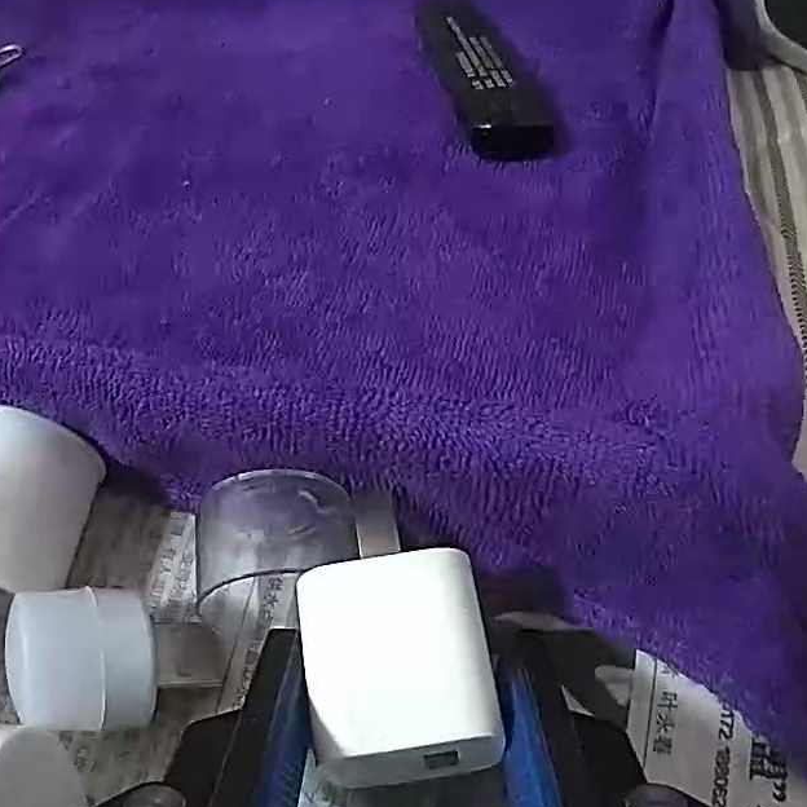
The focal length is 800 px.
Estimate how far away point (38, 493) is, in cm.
12.6
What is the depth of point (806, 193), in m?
0.187
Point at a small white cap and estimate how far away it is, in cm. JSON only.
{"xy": [82, 655], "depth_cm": 11.1}
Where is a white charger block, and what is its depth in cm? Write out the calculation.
Pixel: (398, 671)
Edge pixels: (380, 556), (415, 781)
Size in pixels = √((415 − 380)² + (781 − 556)²) = 228 px
Actual size ≈ 3.3 cm
Distance = focal length × actual size / size in pixels = 800 × 3.3 / 228 = 11.6 cm
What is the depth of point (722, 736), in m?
0.116
